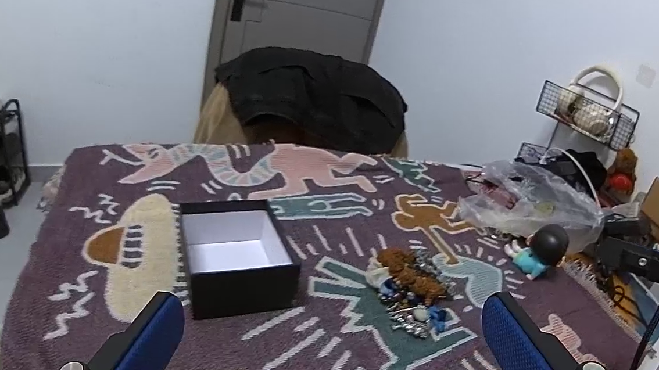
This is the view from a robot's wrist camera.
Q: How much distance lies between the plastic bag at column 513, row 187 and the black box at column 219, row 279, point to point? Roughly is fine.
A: Roughly 0.55m.
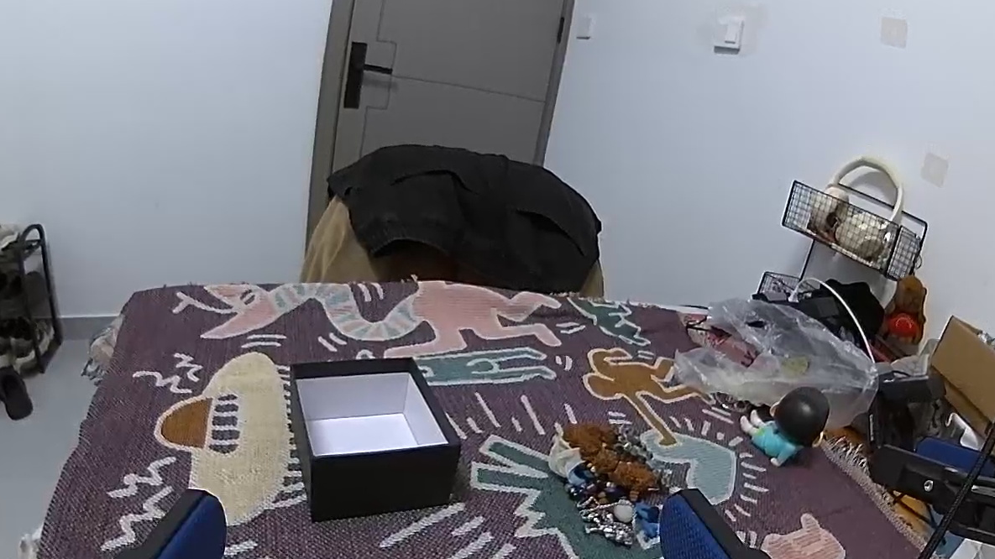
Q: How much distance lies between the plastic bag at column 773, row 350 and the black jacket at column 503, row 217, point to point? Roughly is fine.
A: Roughly 0.50m.
